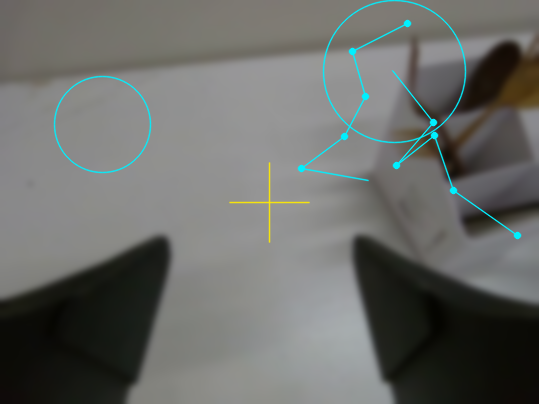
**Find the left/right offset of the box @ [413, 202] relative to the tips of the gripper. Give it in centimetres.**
14.3 right

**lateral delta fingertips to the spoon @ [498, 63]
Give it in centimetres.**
20.7 right

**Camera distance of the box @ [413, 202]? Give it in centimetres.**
31.8

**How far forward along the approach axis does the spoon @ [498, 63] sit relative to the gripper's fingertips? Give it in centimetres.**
19.8

